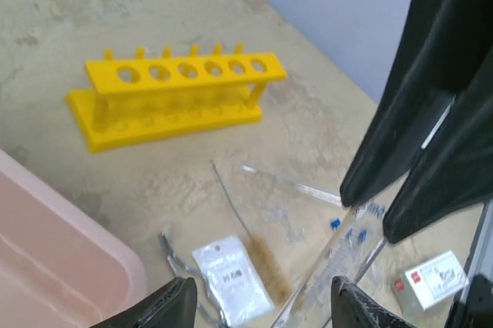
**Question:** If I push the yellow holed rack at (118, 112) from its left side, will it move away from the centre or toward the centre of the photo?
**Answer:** Toward the centre

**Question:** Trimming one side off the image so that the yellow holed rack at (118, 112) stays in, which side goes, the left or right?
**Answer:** Right

